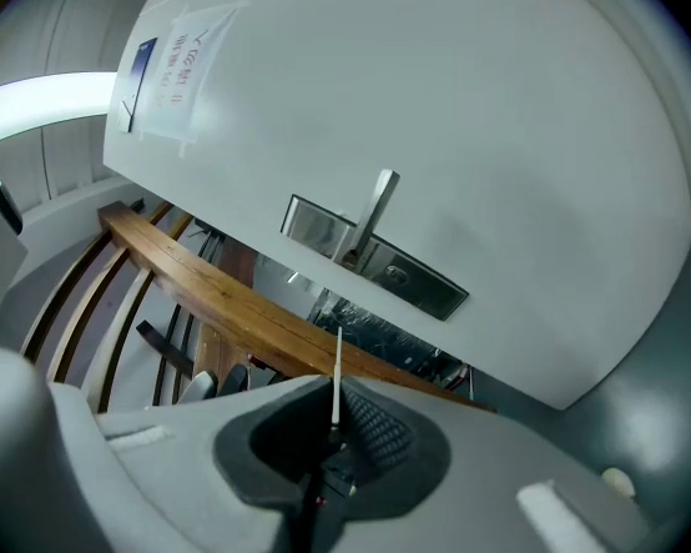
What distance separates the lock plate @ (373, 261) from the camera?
0.292 metres
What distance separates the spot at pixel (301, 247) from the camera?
0.316 metres
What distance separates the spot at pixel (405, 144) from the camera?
0.221 metres
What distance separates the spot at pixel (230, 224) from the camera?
0.322 metres
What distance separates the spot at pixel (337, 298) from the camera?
1.023 metres
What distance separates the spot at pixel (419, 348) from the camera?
1.008 metres
